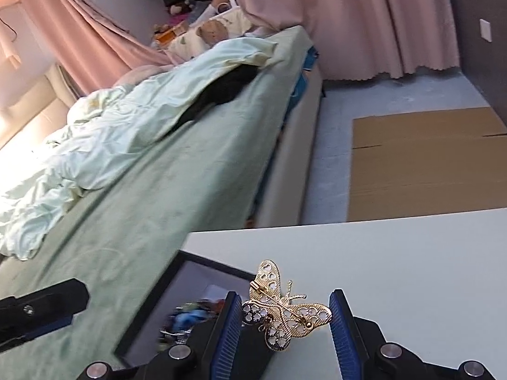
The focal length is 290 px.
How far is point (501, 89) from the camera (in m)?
0.795
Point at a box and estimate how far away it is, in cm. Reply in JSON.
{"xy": [144, 314], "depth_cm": 22.1}
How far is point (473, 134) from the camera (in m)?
0.896
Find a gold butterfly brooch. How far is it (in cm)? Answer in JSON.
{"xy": [285, 319], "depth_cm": 12.0}
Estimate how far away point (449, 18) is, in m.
0.969
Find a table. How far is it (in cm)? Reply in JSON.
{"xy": [445, 282], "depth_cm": 19.7}
